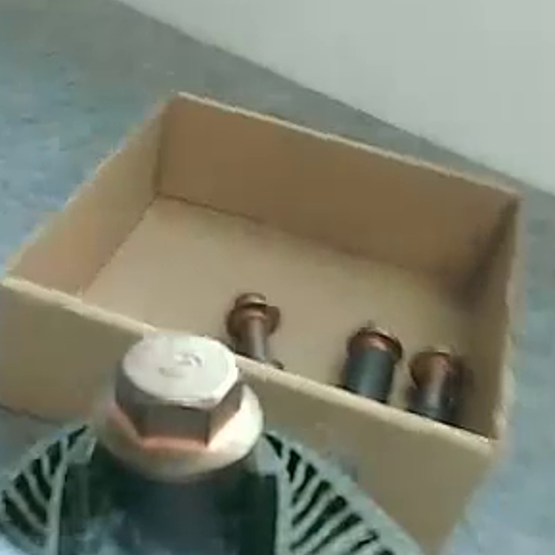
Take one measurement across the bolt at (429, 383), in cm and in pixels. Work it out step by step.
True span ≈ 1.8 cm
Opposite edges: (412, 381), (461, 387)
Span in the image = √((461 − 412)² + (387 − 381)²) = 49 px
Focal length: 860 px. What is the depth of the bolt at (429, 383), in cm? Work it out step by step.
Distance from the camera = focal length × true span / span in the image = 860 × 1.8 / 49 = 31.6 cm
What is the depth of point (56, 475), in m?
0.108
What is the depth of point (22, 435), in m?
0.290
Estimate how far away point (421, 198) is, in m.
0.373
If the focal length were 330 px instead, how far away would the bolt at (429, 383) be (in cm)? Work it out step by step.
Distance from the camera = focal length × true span / span in the image = 330 × 1.8 / 49 = 12.1 cm
